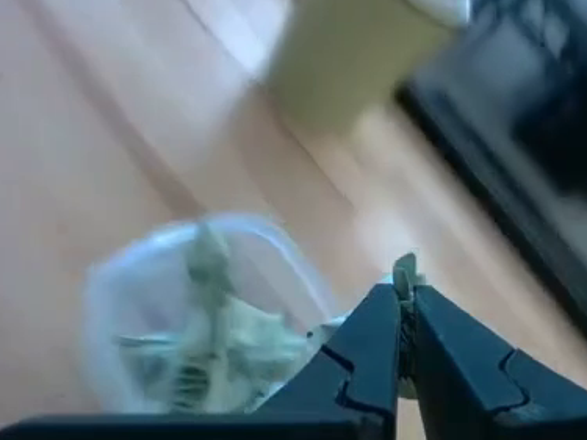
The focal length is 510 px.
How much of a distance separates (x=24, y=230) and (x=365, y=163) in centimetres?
21.8

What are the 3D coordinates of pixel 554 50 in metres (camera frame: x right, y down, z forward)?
(1.451, -0.945, 2.656)

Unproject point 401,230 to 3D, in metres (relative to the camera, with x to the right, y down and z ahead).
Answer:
(0.075, 0.008, 0.345)

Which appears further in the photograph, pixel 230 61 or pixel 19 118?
pixel 230 61

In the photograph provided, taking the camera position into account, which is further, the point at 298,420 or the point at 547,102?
the point at 547,102

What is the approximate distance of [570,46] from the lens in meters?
2.401

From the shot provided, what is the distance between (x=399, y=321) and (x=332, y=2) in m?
0.246

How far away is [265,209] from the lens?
0.296 m

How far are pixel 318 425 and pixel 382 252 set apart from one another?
29.5 cm

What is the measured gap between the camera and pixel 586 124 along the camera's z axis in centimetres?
230.6

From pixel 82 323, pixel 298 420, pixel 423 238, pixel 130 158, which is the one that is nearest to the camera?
pixel 298 420

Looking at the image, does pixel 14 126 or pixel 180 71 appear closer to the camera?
pixel 14 126

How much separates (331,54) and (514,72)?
2.926m

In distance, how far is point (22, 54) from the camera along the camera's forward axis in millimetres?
275

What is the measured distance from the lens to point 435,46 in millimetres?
295

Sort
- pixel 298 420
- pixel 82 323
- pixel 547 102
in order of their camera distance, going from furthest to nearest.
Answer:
pixel 547 102 → pixel 82 323 → pixel 298 420

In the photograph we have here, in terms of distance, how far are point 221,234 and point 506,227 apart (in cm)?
28.7

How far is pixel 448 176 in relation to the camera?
41.2cm

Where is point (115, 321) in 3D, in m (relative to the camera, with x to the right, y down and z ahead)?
(-0.072, 0.042, 0.222)

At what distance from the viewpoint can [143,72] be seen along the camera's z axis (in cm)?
30.8

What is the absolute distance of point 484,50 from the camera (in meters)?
2.921

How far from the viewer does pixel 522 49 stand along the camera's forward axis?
278.0 cm

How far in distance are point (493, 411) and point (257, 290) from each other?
0.683ft
